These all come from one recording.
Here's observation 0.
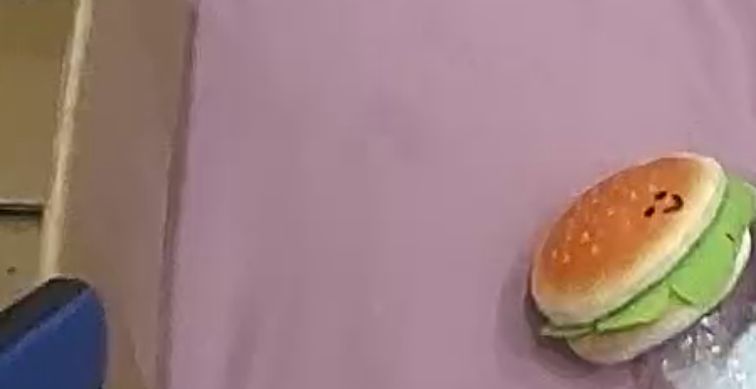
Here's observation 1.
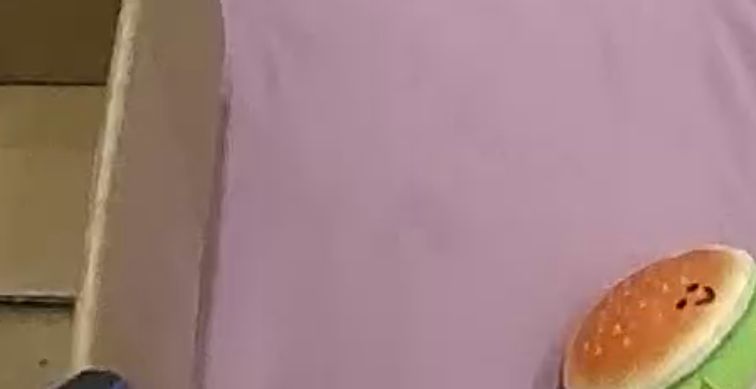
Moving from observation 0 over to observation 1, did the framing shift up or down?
up
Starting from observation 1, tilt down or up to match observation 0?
down
